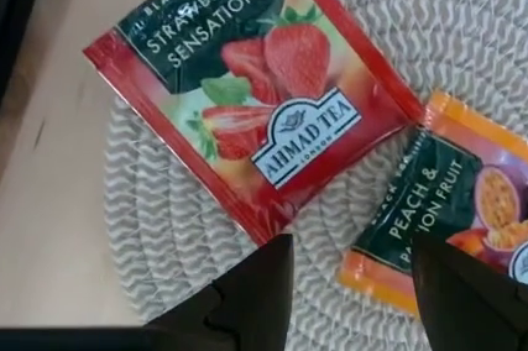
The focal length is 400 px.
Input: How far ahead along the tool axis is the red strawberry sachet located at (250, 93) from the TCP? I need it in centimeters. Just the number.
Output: 1.8
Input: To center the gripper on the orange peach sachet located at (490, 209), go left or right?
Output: right
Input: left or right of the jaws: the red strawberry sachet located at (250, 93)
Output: left
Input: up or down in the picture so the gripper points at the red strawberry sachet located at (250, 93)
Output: up
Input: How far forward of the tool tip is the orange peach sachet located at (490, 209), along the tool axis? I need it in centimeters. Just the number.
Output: 1.6
